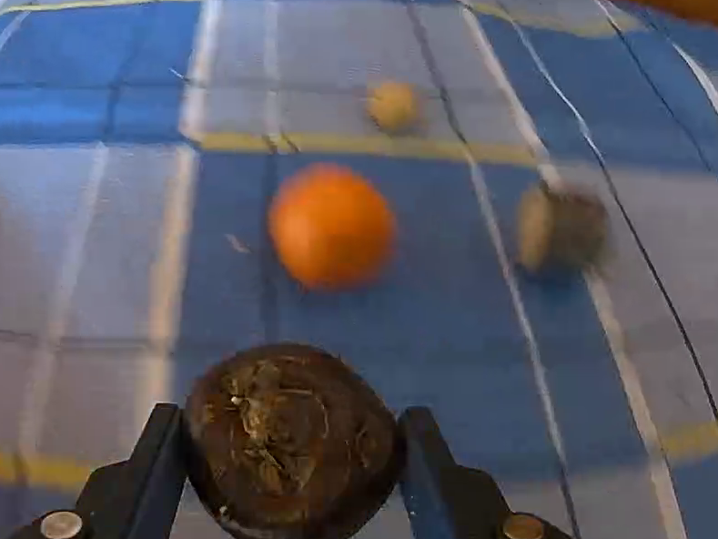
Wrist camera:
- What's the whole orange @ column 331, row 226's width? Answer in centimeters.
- approximately 4.0 cm
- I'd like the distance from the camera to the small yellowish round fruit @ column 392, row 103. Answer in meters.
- approximately 0.250 m
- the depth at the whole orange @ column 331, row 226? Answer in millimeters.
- approximately 180 mm
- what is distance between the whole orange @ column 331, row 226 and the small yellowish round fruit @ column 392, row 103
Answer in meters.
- approximately 0.101 m
